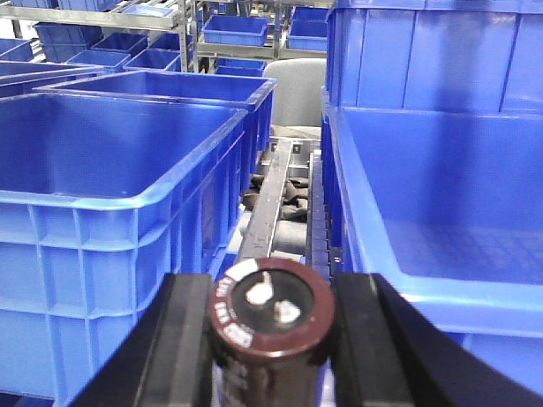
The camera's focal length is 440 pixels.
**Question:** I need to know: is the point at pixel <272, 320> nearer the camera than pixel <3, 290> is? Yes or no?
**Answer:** Yes.

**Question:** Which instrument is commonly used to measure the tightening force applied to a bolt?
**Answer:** A torque wrench.

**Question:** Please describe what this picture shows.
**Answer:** The picture shows a dark, glossy, rounded gripper part in the foreground, facing large open plastic containers, with metal framework and further stacked containers behind them.

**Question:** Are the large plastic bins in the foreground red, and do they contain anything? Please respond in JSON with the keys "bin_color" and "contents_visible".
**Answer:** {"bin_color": "blue, not red", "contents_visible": false}

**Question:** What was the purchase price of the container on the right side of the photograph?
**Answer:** Cannot be determined from the photograph.

